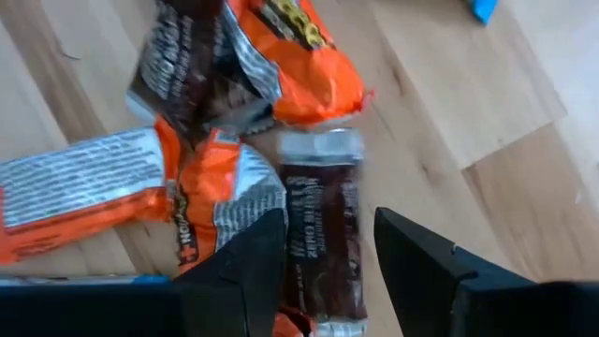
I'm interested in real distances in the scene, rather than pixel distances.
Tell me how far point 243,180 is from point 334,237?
0.04 metres

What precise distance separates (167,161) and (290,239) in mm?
54

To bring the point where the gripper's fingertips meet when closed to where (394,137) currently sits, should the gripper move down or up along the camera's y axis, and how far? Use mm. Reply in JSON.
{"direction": "up", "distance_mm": 31}

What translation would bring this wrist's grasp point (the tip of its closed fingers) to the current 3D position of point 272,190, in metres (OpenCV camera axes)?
(-0.022, -0.011, -0.002)

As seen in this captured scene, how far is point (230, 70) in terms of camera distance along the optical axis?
106 mm

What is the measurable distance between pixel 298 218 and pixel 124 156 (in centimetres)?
6.9

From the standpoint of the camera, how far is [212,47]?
10.5 centimetres

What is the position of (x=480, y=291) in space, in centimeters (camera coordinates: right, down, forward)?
(3.1, 2.1, 5.2)

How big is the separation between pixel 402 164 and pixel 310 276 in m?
0.06

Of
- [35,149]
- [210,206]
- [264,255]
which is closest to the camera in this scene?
[264,255]

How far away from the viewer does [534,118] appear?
114 millimetres

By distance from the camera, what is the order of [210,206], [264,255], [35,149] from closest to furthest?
[264,255], [210,206], [35,149]

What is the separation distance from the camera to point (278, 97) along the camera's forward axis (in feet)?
0.32

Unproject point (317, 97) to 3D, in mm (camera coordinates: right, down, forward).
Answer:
(4, -22, 94)

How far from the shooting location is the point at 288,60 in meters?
0.10

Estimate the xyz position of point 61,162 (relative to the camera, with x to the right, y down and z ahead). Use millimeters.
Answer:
(-92, -2, 114)

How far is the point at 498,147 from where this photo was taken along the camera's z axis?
11.5 cm

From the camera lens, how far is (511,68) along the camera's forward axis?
0.11 meters

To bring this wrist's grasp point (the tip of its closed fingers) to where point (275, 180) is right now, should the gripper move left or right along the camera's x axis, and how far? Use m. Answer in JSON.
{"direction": "left", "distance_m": 0.021}

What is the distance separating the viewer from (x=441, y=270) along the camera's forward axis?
0.06 m

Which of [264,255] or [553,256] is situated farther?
[553,256]

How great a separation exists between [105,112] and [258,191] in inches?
2.93

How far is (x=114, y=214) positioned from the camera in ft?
0.37

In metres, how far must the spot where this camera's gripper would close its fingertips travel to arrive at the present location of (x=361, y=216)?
0.01

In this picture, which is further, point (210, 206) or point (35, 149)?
point (35, 149)

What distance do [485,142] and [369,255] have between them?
62 mm
